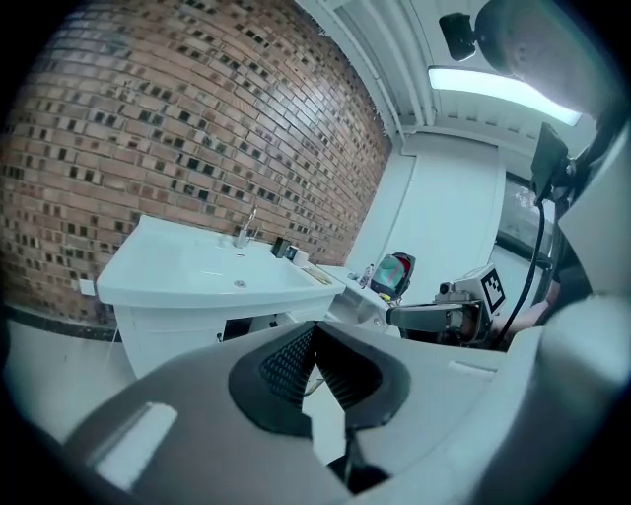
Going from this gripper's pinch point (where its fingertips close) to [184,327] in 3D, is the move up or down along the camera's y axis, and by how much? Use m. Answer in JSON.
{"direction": "down", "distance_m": 0.178}

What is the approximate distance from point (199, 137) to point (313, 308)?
1.022 m

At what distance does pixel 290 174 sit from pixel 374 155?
117.9cm

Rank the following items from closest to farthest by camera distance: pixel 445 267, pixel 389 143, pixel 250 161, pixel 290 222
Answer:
pixel 250 161, pixel 290 222, pixel 445 267, pixel 389 143

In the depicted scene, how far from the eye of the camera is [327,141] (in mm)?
974

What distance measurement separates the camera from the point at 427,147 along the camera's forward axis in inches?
57.05

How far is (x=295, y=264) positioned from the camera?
3.266 ft

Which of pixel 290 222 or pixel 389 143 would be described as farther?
pixel 389 143

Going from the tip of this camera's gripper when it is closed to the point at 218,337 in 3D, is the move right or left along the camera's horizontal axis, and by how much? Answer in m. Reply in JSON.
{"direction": "left", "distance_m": 0.355}

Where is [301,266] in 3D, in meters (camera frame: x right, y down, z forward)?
(-0.101, 0.108, 1.000)

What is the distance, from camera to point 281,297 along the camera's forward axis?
0.520m

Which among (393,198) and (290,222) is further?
(393,198)

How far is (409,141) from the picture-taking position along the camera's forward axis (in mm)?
1592

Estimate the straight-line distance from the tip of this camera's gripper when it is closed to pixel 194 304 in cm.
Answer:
36.9

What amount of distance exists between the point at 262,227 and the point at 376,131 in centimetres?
161.0

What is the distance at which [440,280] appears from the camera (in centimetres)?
126.1

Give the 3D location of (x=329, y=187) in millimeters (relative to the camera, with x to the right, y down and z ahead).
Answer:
(115, -530, 1191)

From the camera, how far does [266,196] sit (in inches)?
33.30

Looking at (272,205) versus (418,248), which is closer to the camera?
(272,205)

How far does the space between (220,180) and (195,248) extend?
0.349 m

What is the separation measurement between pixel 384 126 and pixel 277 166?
1574mm

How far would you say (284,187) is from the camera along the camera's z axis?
2.969ft

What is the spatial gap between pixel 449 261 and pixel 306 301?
1.523 metres

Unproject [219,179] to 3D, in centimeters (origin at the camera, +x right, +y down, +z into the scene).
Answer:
(-47.8, -35.6, 62.0)

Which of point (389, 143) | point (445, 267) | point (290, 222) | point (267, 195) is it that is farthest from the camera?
point (389, 143)

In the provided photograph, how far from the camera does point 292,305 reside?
0.645m

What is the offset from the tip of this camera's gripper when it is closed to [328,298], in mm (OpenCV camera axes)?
(68, 233, 761)
